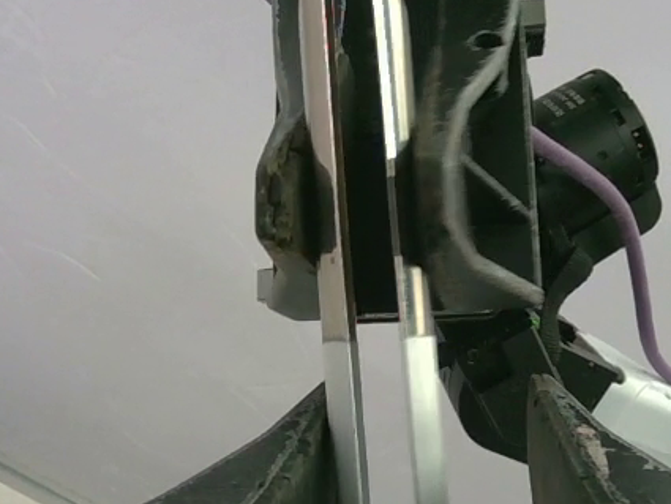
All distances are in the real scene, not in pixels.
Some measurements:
| the point at x=453, y=468 → the point at x=73, y=109 length | 19.3 in |
| measured depth of the point at x=490, y=375 | 10.5 in |
| the point at x=73, y=109 or the point at x=652, y=394 in front | the point at x=652, y=394 |
| the point at x=453, y=468 distance from lens | 27.0 in |
| farther of the point at x=596, y=94 and the point at x=657, y=379 | the point at x=657, y=379 |
| depth to the point at x=111, y=457 | 27.8 in |
